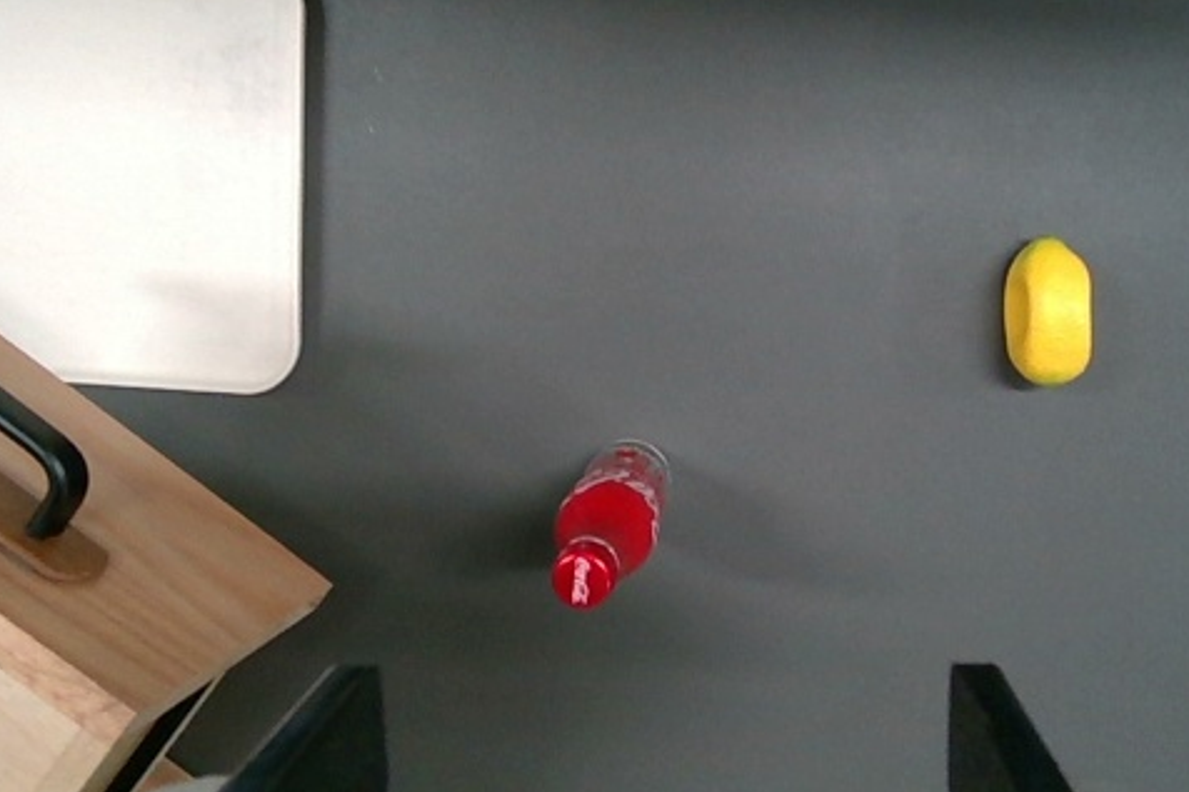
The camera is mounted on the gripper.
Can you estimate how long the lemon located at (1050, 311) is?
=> 3.4 in.
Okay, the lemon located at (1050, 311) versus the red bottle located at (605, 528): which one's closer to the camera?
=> The red bottle.
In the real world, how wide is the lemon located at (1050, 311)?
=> 2.2 in.
